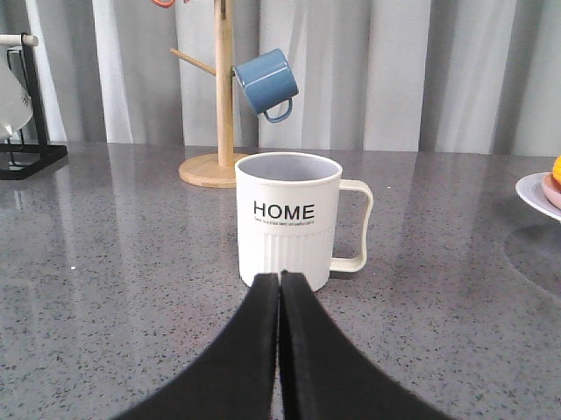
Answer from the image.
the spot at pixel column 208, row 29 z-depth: 26.5 inches
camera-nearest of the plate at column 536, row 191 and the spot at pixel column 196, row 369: the spot at pixel column 196, row 369
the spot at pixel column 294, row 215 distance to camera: 12.1 inches
